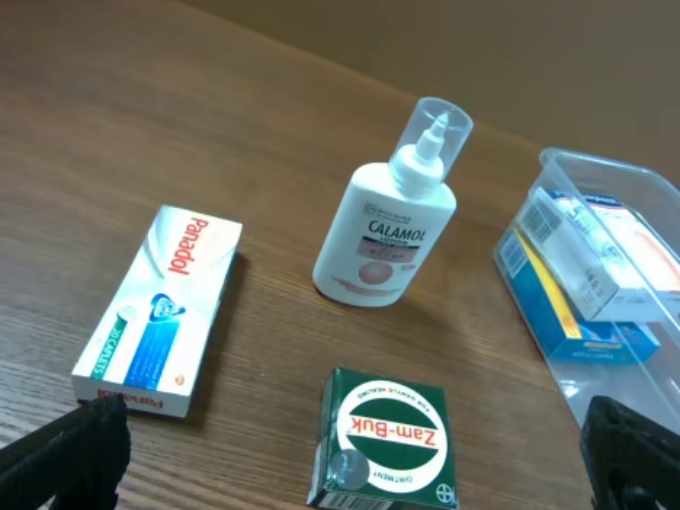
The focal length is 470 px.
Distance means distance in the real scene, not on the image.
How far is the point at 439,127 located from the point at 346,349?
14.0 cm

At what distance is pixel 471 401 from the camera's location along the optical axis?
286 mm

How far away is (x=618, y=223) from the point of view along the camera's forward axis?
33.3 centimetres

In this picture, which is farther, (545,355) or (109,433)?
(545,355)

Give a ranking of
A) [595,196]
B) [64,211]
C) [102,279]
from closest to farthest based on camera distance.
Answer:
[102,279], [64,211], [595,196]

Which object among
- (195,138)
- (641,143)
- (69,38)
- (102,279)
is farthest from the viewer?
(641,143)

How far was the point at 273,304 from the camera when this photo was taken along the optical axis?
0.966ft

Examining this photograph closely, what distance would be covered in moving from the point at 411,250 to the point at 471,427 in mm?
110

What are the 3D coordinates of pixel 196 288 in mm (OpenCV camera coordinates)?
(-75, 18, 252)

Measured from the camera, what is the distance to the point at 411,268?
29.0 cm

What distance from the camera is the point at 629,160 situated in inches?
22.89

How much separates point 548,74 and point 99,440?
58.9 cm

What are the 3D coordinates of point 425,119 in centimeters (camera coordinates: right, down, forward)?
(4.3, -6.8, 23.5)

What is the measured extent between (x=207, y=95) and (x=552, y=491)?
1.353ft

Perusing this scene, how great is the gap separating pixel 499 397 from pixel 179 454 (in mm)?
190

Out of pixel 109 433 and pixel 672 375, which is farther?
pixel 672 375

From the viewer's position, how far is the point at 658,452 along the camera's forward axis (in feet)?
0.230

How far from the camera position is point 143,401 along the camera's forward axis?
0.709 ft

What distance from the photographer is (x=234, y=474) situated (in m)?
0.219

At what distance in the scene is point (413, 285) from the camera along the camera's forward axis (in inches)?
13.50

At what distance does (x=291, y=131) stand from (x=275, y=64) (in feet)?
0.436

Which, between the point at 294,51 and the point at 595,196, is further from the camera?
the point at 294,51

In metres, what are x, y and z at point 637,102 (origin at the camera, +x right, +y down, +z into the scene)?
(0.350, -0.180, 0.537)
